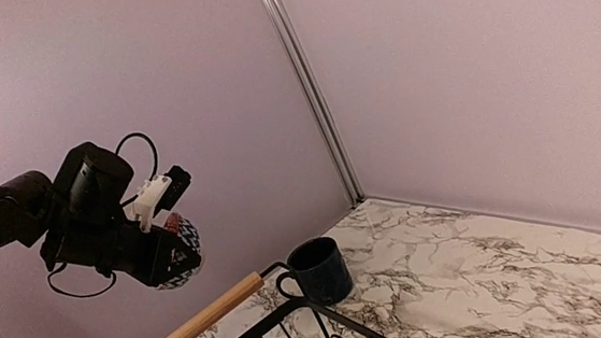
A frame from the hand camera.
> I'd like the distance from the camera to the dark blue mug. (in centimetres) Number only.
56.6
